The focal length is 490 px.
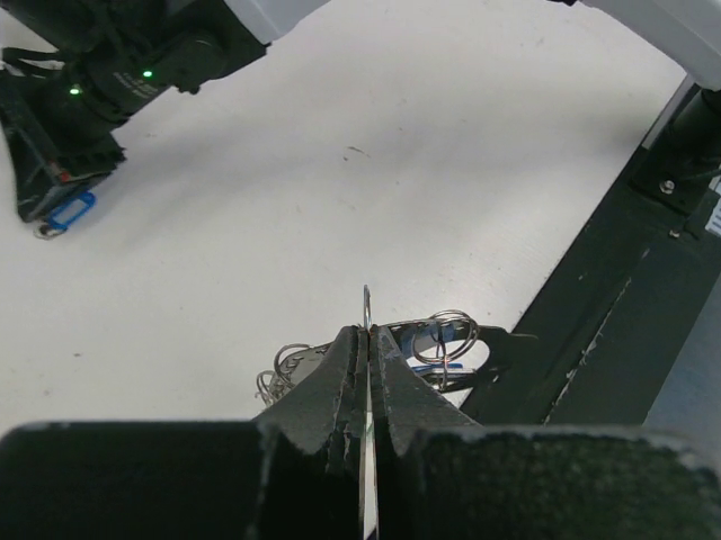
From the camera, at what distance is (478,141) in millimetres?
526

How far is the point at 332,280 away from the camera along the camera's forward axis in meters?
0.447

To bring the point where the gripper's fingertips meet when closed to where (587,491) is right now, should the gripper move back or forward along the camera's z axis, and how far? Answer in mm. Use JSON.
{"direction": "back", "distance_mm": 119}

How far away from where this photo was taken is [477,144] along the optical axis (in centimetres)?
52.4

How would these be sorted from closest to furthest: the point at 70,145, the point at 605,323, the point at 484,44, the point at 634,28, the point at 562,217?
the point at 634,28, the point at 70,145, the point at 605,323, the point at 562,217, the point at 484,44

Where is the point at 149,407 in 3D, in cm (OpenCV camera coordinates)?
(-16.9, 11.0, 39.3)

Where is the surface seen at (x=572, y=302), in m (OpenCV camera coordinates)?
(0.196, 0.030, 0.445)

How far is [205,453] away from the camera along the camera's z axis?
32mm

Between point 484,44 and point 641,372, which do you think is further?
point 484,44

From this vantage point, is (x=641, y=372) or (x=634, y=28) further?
(x=641, y=372)

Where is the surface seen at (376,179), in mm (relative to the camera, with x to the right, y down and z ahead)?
(17, -92, 499)

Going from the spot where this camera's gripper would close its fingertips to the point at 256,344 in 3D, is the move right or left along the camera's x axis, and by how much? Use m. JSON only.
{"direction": "left", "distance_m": 0.092}

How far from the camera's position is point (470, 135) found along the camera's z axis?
529 mm

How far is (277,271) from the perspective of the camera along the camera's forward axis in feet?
1.476

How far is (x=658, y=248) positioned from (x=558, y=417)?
211 millimetres

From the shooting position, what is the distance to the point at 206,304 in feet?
1.423

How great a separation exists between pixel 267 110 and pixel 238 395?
0.307 meters

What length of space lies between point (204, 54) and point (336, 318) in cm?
23.0

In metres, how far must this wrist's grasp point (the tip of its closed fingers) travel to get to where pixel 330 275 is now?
0.302

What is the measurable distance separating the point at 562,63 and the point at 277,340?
18.64 inches

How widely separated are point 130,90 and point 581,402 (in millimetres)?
437

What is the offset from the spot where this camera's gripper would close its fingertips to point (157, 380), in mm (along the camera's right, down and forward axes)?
(-169, 71, 254)

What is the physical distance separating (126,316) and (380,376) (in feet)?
1.275

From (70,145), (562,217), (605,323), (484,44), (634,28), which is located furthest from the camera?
(484,44)

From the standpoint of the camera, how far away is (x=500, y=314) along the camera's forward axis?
17.20 inches

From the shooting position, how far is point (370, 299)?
0.435 meters
